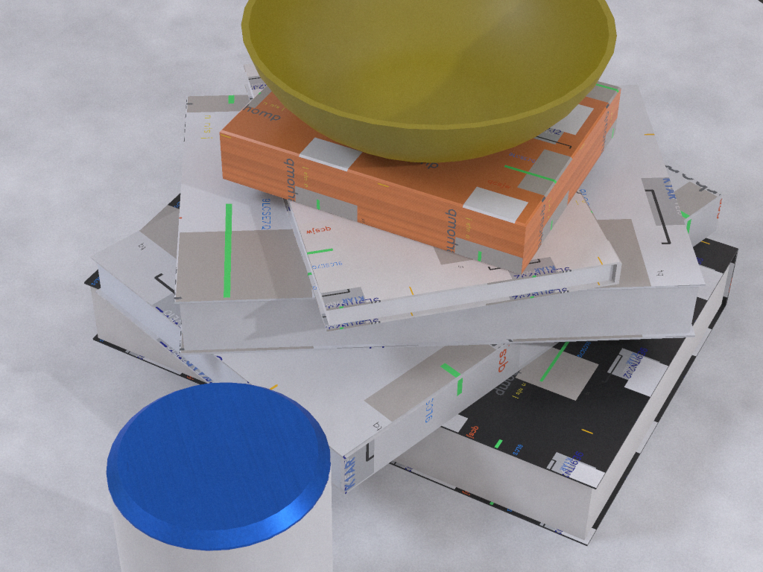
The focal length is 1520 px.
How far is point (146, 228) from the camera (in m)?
0.675
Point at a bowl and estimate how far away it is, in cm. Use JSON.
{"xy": [430, 69], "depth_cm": 64.7}
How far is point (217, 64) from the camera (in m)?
0.879
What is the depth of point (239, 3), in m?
0.930
